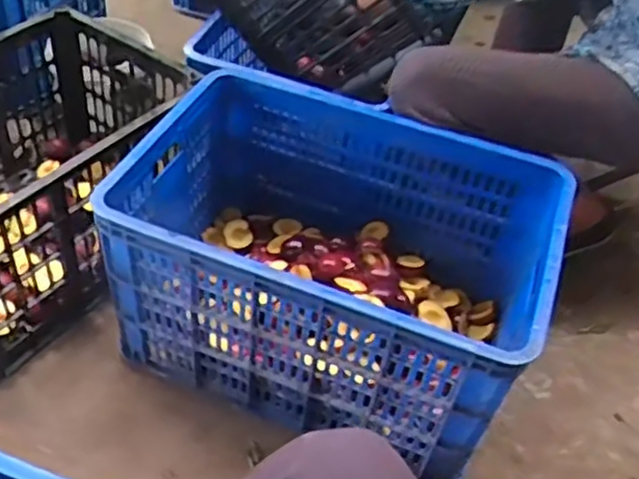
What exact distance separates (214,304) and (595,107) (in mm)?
642

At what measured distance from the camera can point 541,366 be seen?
1106mm

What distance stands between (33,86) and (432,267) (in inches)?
29.75

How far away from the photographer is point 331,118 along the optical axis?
1.04m

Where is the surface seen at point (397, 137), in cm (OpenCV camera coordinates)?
(11.1, -14.5, 100.4)

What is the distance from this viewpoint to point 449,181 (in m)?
1.04

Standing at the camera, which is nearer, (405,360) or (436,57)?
(405,360)

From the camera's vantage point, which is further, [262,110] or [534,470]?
[262,110]

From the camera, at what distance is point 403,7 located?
113.3 centimetres

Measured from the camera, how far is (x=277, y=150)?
1.12m

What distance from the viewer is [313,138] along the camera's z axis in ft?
3.55

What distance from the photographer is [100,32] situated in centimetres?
115.7

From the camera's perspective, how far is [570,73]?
1.04 m

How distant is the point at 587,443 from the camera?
1.00 m

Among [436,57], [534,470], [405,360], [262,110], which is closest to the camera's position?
[405,360]

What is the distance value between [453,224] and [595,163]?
29.3 cm

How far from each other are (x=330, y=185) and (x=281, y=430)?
0.40m

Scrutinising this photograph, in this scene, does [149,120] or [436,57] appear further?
[436,57]

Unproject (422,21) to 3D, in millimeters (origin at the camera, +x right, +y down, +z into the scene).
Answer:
(164, -350, 1136)

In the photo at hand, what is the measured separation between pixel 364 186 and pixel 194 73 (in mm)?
317

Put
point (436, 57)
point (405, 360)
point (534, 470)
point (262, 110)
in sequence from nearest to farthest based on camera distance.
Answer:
point (405, 360)
point (534, 470)
point (262, 110)
point (436, 57)

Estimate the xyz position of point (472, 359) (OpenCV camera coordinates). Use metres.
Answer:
(0.159, 0.125, 0.734)

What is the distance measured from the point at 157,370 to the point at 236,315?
0.22 meters
